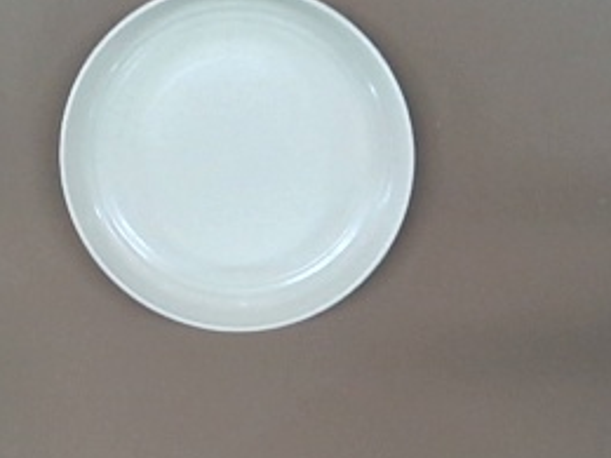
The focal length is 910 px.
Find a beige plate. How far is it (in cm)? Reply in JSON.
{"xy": [238, 158], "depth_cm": 52.9}
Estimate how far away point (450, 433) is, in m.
0.58
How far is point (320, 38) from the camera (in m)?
0.50
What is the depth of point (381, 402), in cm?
57.9
